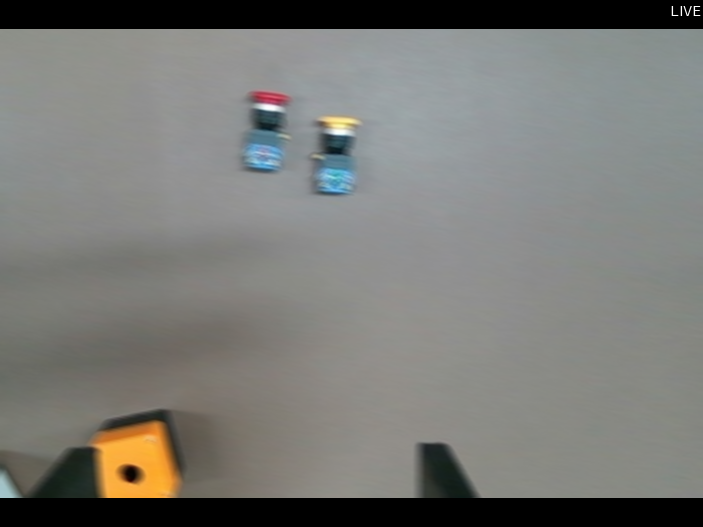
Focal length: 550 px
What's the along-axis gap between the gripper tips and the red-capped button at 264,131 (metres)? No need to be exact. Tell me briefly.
Roughly 0.41 m.
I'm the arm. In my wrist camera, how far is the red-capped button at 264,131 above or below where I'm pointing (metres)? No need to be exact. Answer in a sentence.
Nudge it 0.14 m up.
